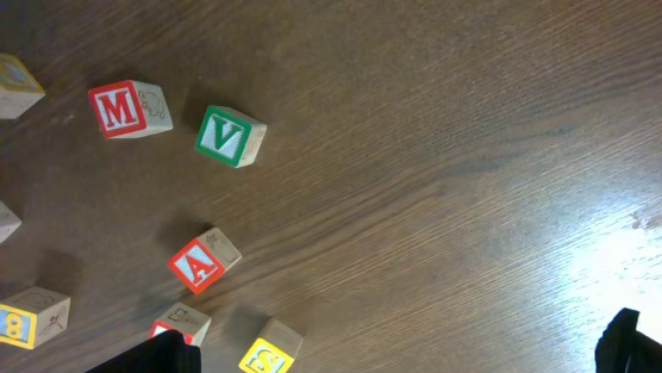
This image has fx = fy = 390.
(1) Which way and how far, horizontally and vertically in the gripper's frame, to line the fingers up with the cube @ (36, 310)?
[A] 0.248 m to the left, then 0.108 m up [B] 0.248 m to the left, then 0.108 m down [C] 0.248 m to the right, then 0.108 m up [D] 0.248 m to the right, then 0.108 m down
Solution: B
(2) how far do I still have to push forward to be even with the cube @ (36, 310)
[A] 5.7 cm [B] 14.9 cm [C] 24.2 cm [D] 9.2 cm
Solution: B
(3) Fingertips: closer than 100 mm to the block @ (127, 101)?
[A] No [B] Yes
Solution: A
